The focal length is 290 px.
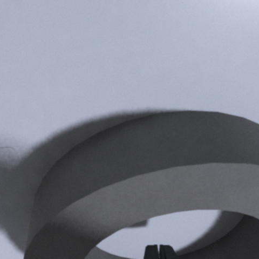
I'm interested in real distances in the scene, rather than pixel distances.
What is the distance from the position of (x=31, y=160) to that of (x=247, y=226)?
0.100 m

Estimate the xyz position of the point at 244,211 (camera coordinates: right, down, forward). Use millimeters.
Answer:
(36, 26, 91)

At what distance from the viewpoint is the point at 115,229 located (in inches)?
3.53

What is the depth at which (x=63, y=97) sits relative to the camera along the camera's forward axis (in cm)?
8.6

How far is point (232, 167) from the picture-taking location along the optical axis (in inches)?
3.05

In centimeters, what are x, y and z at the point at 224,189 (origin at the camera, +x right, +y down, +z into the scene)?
(2.7, 1.7, 8.3)

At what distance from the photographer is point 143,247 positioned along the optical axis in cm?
14.5

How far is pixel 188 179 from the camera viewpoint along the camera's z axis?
7.9 centimetres

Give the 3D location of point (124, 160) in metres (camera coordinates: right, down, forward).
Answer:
(-0.001, 0.009, 0.081)

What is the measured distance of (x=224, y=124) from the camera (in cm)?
9.1

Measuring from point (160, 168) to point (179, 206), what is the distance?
0.018 metres

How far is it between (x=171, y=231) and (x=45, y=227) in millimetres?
73

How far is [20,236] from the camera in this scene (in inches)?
5.01

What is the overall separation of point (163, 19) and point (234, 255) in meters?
0.115

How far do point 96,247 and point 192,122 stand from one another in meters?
0.085

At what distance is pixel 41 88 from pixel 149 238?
0.093 meters

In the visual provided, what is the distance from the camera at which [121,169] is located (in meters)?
0.079

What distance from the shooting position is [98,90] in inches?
3.36
